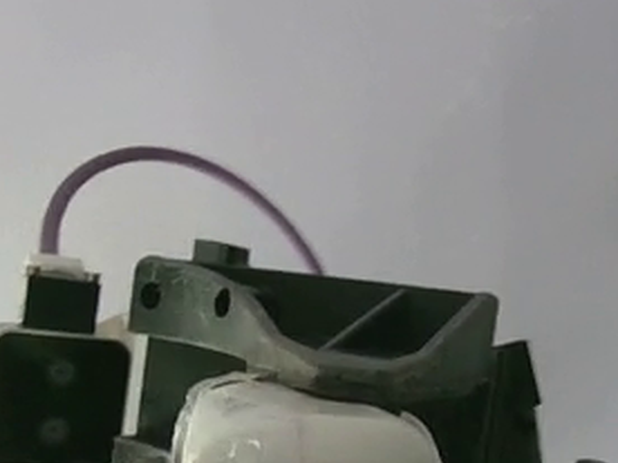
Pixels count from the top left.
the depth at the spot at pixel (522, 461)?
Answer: From the lens, the spot at pixel (522, 461) is about 35.1 cm away.
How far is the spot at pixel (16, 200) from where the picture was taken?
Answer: Measured from the camera, the spot at pixel (16, 200) is 73.9 cm away.
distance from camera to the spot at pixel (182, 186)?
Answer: The camera depth at the spot at pixel (182, 186) is 72.8 cm.
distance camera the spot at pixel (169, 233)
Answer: Relative to the camera, the spot at pixel (169, 233) sits at a depth of 74.0 cm.
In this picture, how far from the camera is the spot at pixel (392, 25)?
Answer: The spot at pixel (392, 25) appears at a camera distance of 68.1 cm.
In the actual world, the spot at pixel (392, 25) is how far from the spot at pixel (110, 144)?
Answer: The spot at pixel (392, 25) and the spot at pixel (110, 144) sit about 23.9 cm from each other.
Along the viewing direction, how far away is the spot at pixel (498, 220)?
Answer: Looking through the camera, the spot at pixel (498, 220) is about 72.0 cm away.
